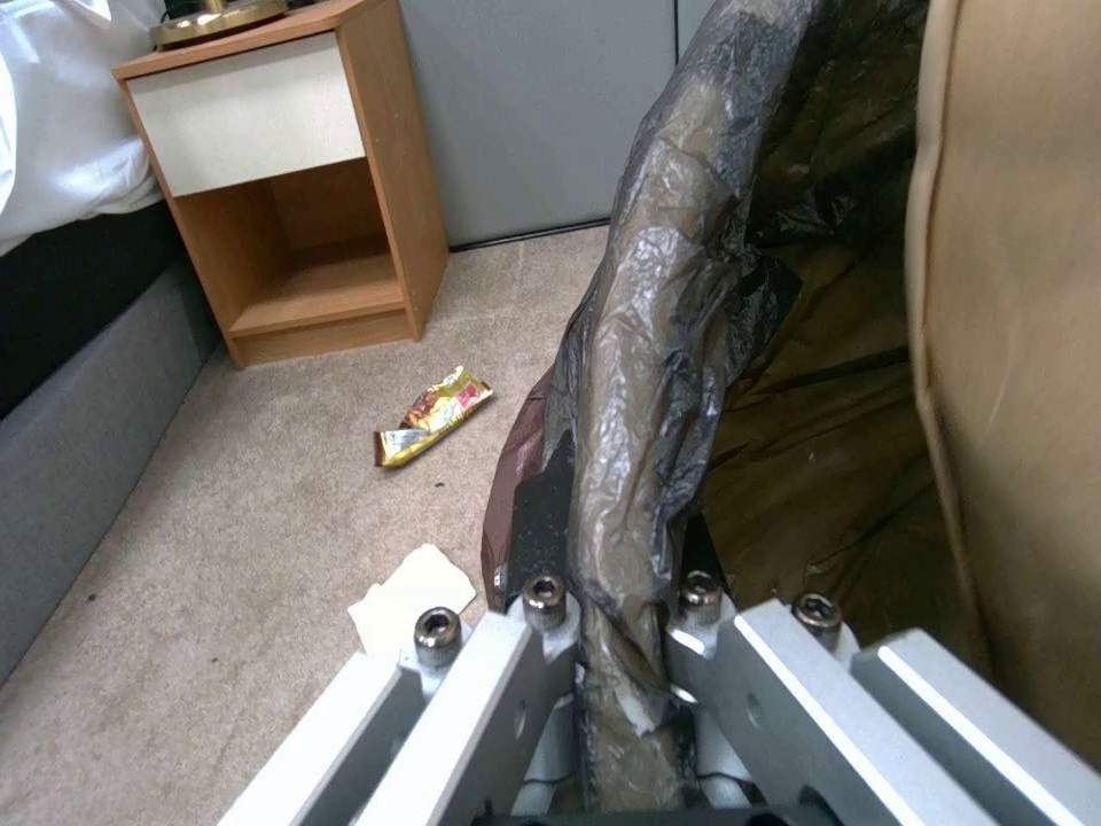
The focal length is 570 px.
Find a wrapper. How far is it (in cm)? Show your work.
Pixel: (449, 403)
Edge pixels: (375, 459), (478, 379)
Span in pixels = sqrt((478 - 375)**2 + (459 - 379)**2) = 130 px
Actual span ~ 18.9 cm
Distance from the camera = focal length * actual span / span in pixels = 570 * 18.9 / 130 = 82.9 cm
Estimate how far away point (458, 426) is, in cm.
83.9
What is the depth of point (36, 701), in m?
0.608
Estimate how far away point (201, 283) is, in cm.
101.3
